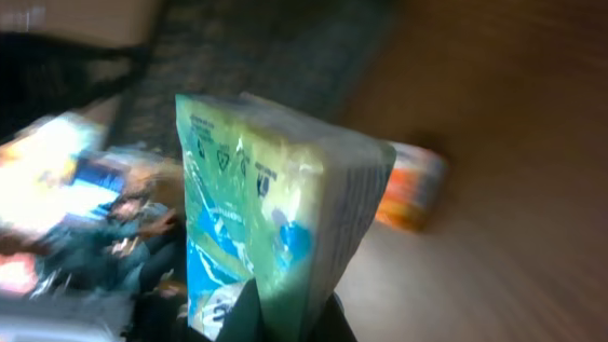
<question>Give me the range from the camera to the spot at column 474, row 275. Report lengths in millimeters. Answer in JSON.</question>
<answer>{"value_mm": 256}</answer>
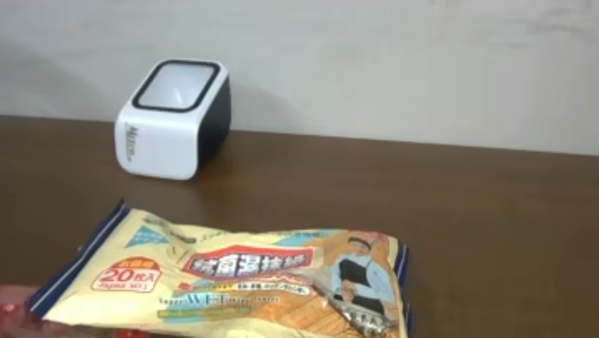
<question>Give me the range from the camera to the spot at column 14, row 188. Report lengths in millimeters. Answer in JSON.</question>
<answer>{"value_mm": 538}</answer>
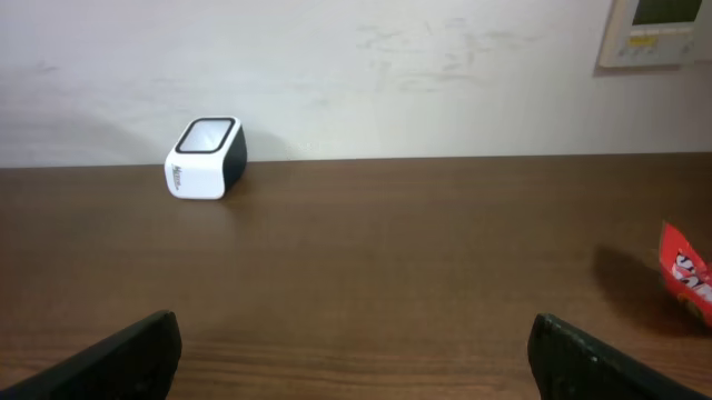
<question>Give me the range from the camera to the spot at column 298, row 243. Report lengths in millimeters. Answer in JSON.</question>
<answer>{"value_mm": 425}</answer>
